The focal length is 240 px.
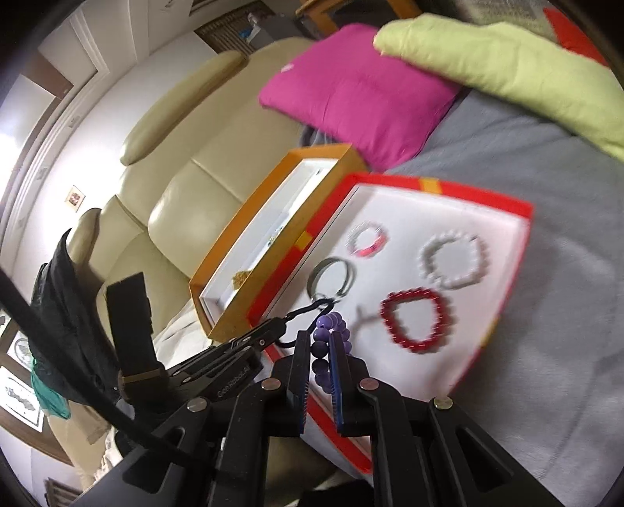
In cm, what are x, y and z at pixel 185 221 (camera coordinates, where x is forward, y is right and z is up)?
(50.2, -31.1, 12.7)

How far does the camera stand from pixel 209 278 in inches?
18.39

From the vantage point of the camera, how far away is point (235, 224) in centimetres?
46.2

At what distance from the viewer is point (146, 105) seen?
54.0 centimetres

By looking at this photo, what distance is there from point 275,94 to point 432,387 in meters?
0.564

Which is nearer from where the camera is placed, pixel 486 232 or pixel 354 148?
pixel 486 232

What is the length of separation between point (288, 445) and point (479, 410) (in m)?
0.252

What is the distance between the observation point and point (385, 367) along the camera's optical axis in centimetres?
19.4

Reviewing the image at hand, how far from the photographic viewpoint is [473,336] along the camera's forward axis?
158 millimetres

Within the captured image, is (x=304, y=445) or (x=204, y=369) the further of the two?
(x=304, y=445)

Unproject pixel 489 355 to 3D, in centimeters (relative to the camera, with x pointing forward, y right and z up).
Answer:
(14.5, 13.7, -6.3)

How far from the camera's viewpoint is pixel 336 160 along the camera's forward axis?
0.370 metres

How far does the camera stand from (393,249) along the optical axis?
0.253 meters

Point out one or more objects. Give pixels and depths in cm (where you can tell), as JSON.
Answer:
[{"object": "red tray", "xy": [472, 199], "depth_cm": 20.3}, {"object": "purple bracelet", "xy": [326, 351]}]

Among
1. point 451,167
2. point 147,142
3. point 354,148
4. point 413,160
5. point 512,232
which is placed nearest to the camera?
point 512,232

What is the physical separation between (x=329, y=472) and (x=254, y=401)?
30.1cm

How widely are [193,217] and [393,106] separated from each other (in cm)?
47.6

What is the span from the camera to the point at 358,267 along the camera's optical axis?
0.899ft
